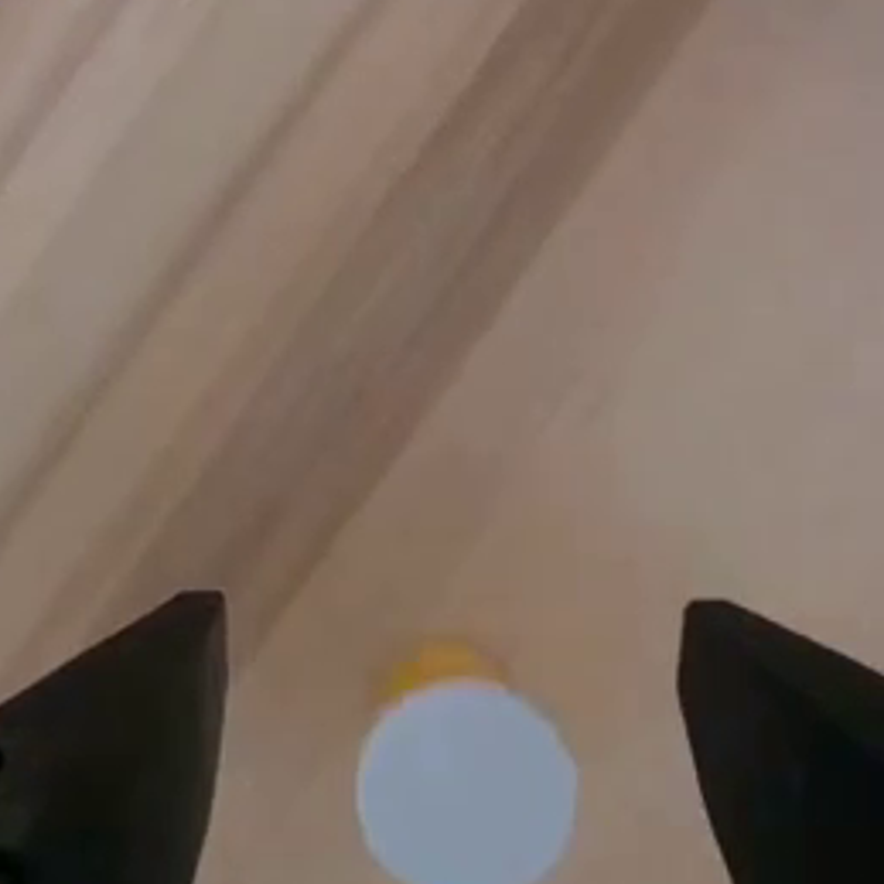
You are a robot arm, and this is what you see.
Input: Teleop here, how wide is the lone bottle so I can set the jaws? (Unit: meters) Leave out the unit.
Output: 0.027
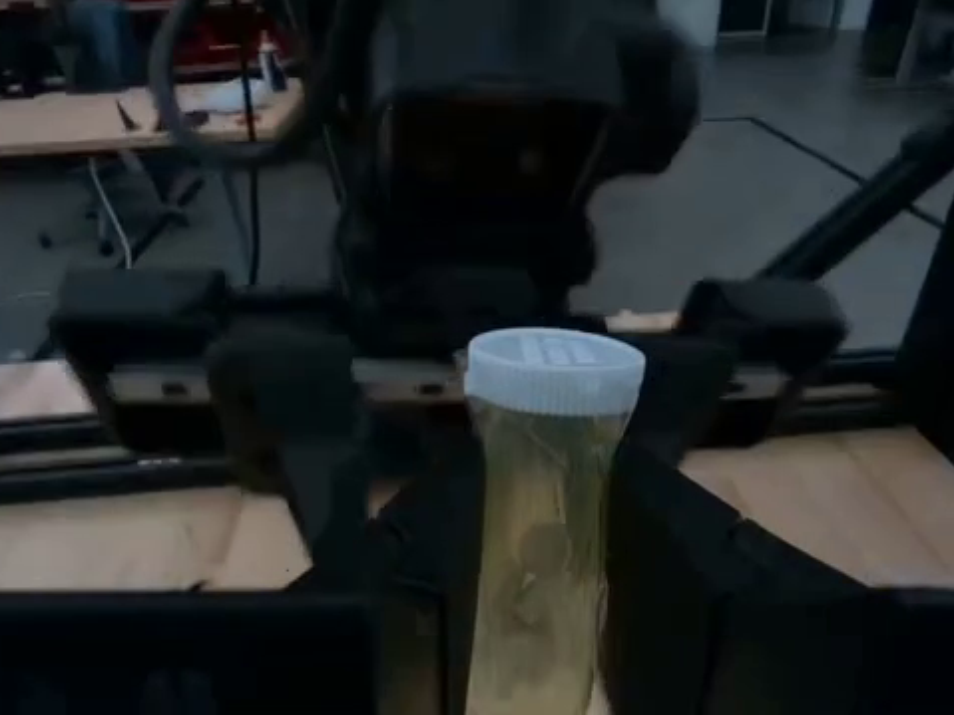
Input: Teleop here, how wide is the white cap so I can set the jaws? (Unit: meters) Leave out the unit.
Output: 0.027
